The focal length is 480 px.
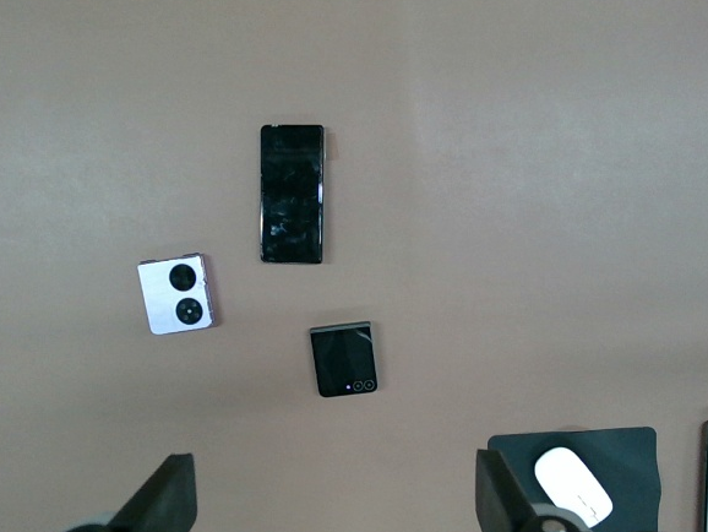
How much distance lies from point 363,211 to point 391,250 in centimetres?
5.6

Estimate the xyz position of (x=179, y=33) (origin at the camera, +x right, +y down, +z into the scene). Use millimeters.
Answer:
(-197, -261, 546)

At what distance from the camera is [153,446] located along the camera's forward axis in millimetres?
591

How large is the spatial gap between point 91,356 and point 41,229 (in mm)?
162

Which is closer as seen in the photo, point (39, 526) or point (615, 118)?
point (615, 118)

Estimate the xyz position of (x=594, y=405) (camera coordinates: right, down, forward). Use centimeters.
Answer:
(29.2, 16.9, 56.0)

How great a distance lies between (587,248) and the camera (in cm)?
54.6

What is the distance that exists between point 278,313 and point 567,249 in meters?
0.35

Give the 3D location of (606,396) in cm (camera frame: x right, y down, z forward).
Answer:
(30.7, 15.8, 55.8)

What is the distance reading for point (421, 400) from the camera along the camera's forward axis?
57.0cm

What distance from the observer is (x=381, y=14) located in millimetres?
533

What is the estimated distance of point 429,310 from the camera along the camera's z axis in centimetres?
56.1

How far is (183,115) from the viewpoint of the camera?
555 millimetres

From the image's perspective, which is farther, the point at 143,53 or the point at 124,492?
the point at 124,492

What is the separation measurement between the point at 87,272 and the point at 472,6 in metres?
0.54

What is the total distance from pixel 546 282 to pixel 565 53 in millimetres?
259

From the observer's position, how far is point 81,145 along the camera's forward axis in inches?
22.15

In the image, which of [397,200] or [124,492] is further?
[124,492]

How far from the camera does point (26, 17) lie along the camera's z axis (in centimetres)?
55.2

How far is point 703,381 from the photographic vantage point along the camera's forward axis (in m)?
0.55

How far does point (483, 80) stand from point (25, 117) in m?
0.53
